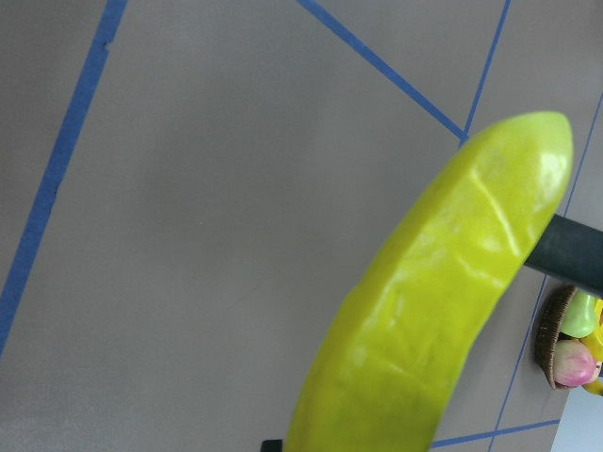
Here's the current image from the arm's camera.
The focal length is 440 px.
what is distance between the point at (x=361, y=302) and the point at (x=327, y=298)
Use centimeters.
That's roughly 27.3 cm.
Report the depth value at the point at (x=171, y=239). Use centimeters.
Around 30.3 cm.
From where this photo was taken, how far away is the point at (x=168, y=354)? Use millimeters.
320 mm.
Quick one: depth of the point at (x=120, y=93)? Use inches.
Close to 10.3 in.
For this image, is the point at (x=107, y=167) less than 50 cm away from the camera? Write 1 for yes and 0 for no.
1
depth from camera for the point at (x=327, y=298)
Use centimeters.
The point at (x=327, y=298) sits about 42.0 cm away.
